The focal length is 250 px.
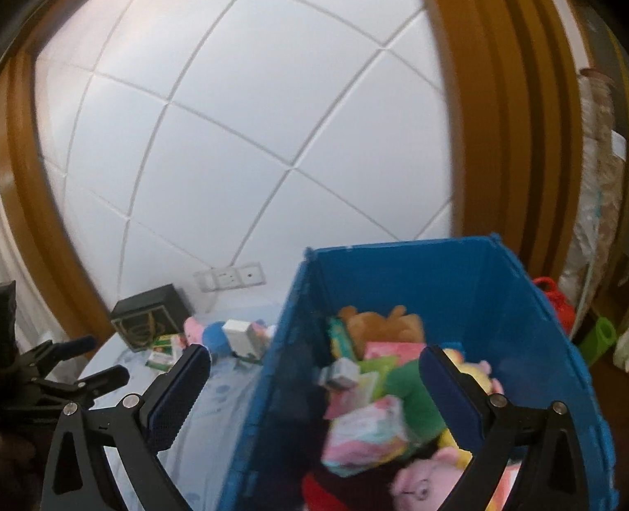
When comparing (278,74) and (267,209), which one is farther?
(267,209)

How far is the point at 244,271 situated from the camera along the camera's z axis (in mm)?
803

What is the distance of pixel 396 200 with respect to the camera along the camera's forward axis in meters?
0.683

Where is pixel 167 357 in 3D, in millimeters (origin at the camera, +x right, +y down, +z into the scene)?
(-469, 316, 662)

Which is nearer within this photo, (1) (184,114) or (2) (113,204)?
(1) (184,114)

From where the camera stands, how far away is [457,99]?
1.446 ft

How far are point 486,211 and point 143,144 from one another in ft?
3.310

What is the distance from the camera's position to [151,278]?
2.736 ft

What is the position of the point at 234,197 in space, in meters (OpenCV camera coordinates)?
(-0.227, -0.167, 0.692)

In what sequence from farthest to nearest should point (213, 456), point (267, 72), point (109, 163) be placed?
point (109, 163) > point (267, 72) > point (213, 456)

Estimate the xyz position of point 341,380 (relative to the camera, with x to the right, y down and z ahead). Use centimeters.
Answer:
(4.2, 19.8, 36.6)

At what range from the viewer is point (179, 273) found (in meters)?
0.820

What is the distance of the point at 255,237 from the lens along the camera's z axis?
0.751 meters

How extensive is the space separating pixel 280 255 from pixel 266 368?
1.699 feet

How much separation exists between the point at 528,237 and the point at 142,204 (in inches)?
47.58

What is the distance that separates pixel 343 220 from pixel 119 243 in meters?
0.830

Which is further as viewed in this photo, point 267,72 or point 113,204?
point 113,204

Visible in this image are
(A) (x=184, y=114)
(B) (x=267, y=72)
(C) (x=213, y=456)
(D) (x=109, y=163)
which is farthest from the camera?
(D) (x=109, y=163)

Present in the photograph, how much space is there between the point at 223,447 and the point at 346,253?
0.525 metres

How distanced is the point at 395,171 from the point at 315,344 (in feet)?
1.629

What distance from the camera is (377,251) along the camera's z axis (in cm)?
49.7

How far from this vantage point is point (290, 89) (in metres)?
0.544

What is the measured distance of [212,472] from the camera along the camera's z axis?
37.1 cm
